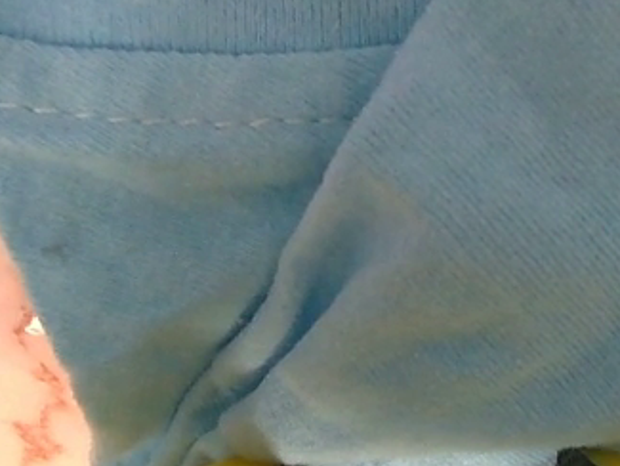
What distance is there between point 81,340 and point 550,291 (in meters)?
0.058

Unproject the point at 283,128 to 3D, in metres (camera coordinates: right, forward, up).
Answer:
(-0.002, 0.075, 0.010)

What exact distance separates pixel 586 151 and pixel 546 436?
1.32 inches

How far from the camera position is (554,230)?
2.74 inches

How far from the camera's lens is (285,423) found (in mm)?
87

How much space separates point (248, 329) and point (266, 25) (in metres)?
0.036

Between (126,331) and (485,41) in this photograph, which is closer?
(485,41)

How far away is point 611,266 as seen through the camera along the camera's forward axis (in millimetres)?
70

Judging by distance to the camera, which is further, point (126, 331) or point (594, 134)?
point (126, 331)

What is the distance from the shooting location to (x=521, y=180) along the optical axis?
0.069 metres

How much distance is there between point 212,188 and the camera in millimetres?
82

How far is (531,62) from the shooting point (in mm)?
66

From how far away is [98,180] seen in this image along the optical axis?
0.278 feet

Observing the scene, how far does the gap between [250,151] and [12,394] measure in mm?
54

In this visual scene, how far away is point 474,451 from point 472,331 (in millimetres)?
18

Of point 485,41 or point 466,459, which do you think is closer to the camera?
point 485,41

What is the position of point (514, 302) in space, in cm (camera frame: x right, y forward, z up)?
(2.1, 7.4, -0.7)

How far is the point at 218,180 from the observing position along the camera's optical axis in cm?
8.1

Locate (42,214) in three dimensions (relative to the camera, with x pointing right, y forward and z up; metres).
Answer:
(-0.030, 0.090, 0.002)

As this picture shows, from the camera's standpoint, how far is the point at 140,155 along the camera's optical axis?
8.2 centimetres
